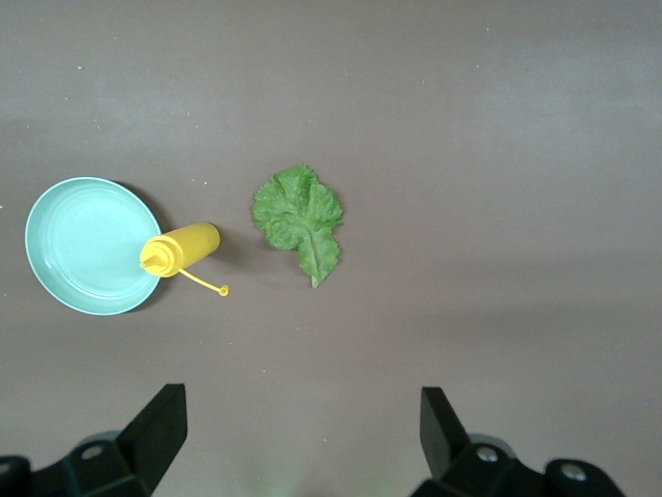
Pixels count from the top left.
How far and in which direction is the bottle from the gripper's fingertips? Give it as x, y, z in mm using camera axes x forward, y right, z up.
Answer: 277, -160, 61
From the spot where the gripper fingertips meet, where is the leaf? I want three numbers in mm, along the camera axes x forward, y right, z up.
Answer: 394, -35, 101
